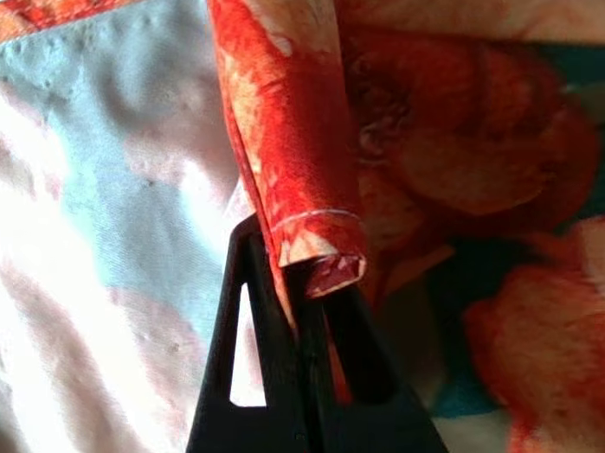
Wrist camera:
The depth of the point at (45, 69) is 16.5cm.
Of the point at (470, 310) and the point at (5, 320), the one in front from the camera's view is the point at (470, 310).
Between the point at (71, 52) and the point at (403, 8), the object deeper in the scene is the point at (71, 52).
